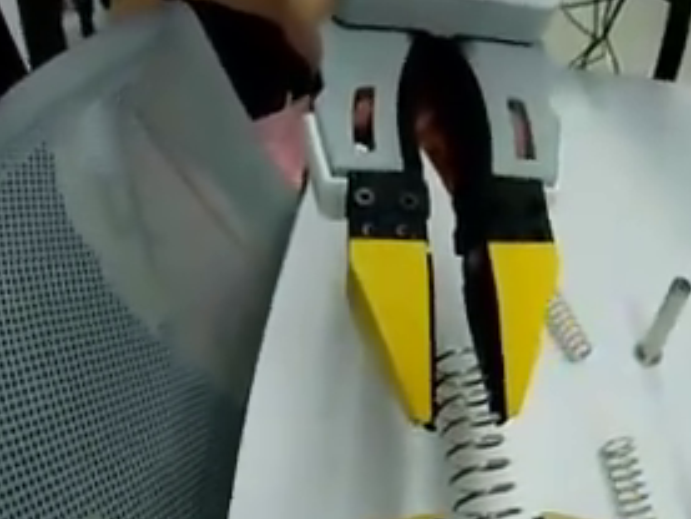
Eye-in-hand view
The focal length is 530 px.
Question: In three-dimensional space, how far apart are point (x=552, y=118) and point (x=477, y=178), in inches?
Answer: 1.4 inches

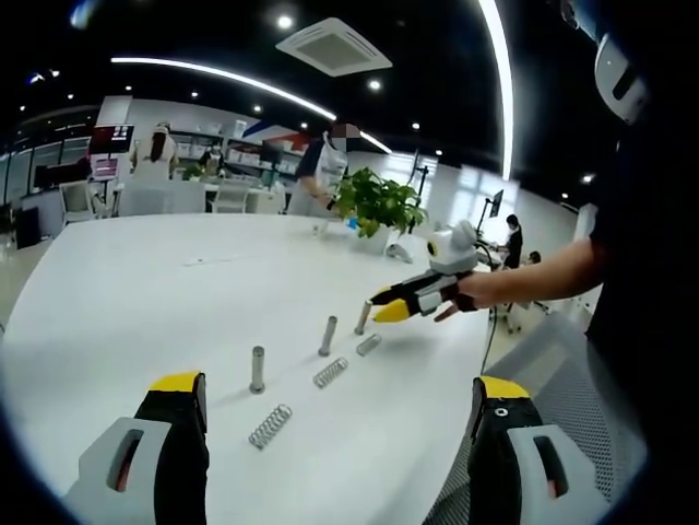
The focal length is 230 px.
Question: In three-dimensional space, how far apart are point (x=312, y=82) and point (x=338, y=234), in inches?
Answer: 146.6 inches

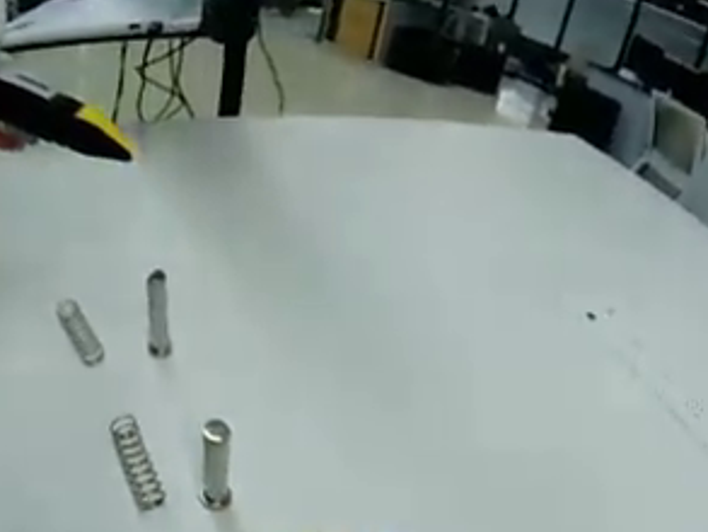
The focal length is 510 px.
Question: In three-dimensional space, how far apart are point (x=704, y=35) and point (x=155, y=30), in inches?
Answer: 211.3 inches

